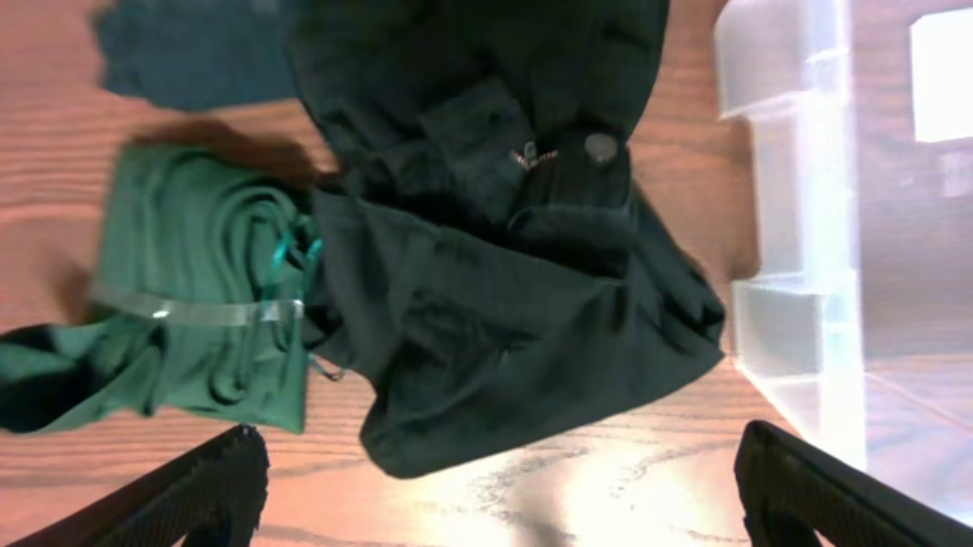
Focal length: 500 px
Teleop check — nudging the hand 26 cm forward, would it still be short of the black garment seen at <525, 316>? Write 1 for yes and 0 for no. 0
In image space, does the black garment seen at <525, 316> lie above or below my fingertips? above
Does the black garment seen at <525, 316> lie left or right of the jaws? right
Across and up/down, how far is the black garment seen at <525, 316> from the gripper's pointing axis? right: 1.9 cm, down: 6.0 cm
